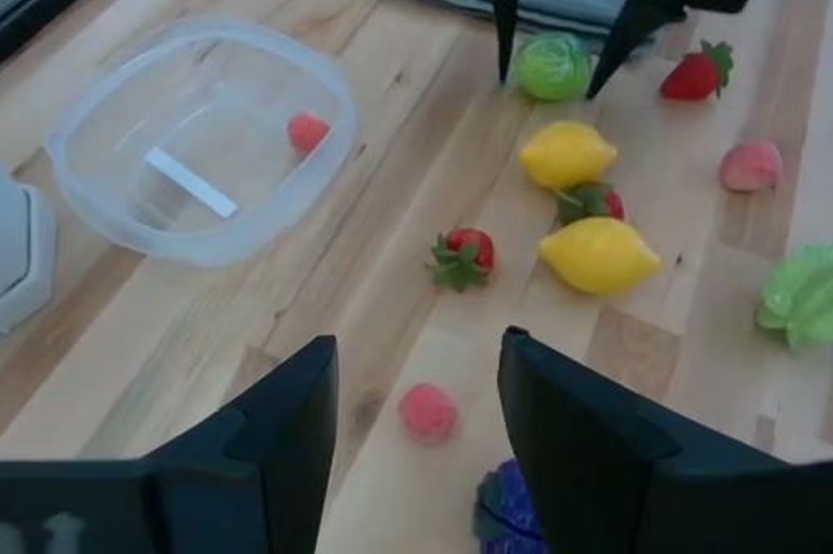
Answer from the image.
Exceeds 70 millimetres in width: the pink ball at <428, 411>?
Nope.
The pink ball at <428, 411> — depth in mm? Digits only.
265
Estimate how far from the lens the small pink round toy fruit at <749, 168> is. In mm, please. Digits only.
333
